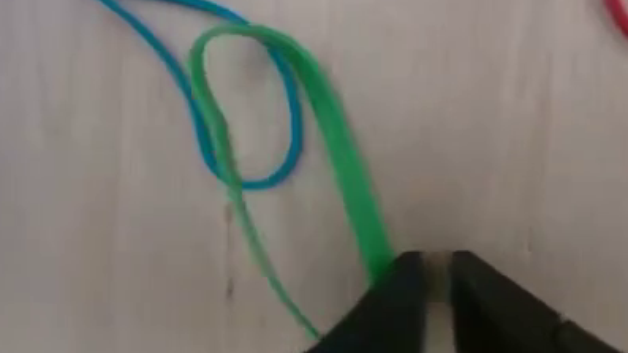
### depth of point (571, 110)
(in centimeters)
approx. 7.9 cm

### Between point (571, 110) and point (432, 106), what's the distance? (in centimeters)
approx. 2.3 cm

### Point (605, 79) is how far from the camera? (in centimeters)
approx. 7.9 cm

### Estimate the camera's range to point (35, 49). (in centimeters)
approx. 9.9 cm

### Taking depth into account, what's the distance between point (35, 49) and point (605, 79)? (in centimeters)
approx. 9.9 cm

### What's the range from the camera to point (451, 70)? (in centimeters)
approx. 8.4 cm

### how far away is point (432, 106) from the camera in this shot
(in centimeters)
approx. 8.3 cm

